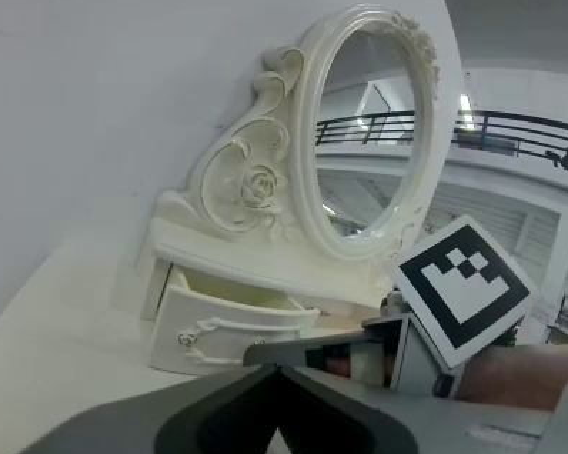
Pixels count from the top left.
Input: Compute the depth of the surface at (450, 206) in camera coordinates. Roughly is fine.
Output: Close to 329 cm.
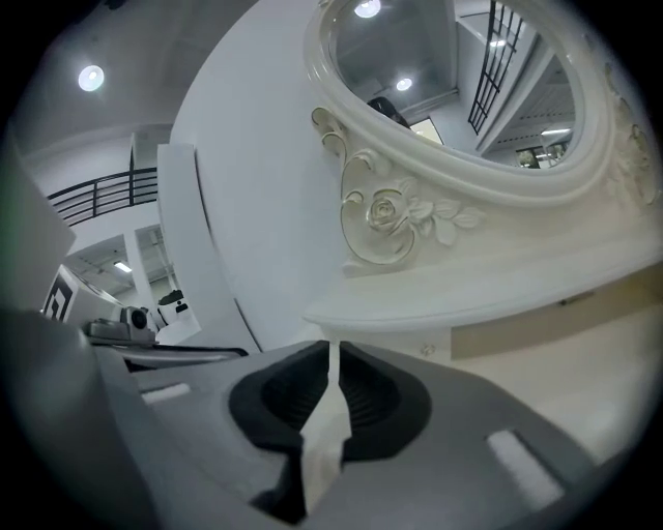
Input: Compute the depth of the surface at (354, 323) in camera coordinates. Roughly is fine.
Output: Close to 15 cm.
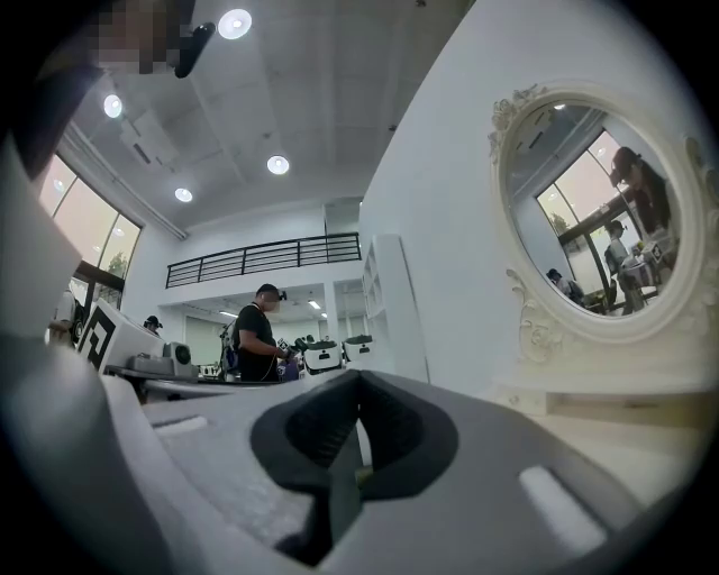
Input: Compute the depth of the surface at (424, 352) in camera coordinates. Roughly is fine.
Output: Close to 121 cm.
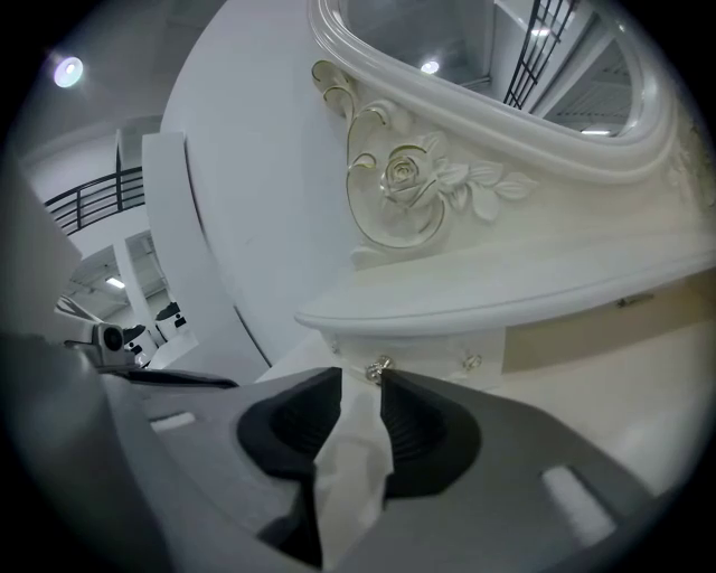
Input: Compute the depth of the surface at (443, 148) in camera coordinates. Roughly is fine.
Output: Close to 14 cm.
